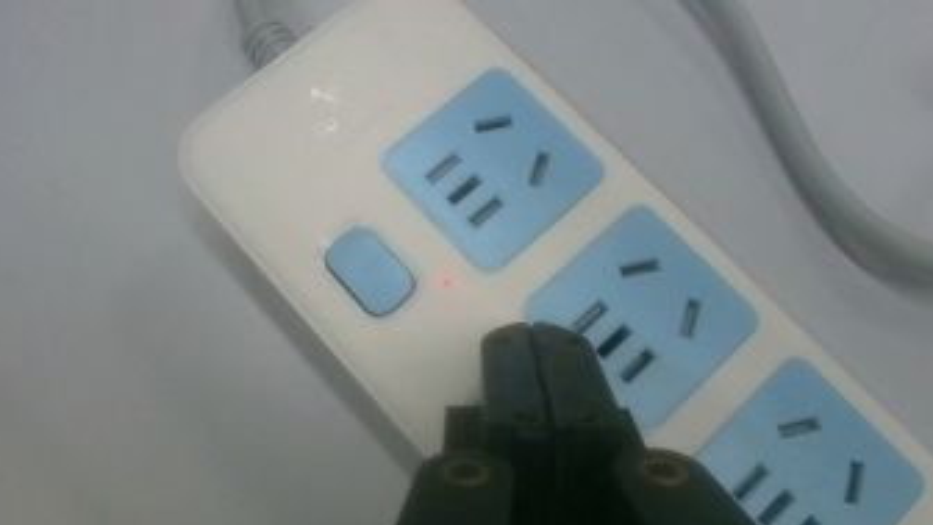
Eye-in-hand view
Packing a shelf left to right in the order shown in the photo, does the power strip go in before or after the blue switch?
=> after
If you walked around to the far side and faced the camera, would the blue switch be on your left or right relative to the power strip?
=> right
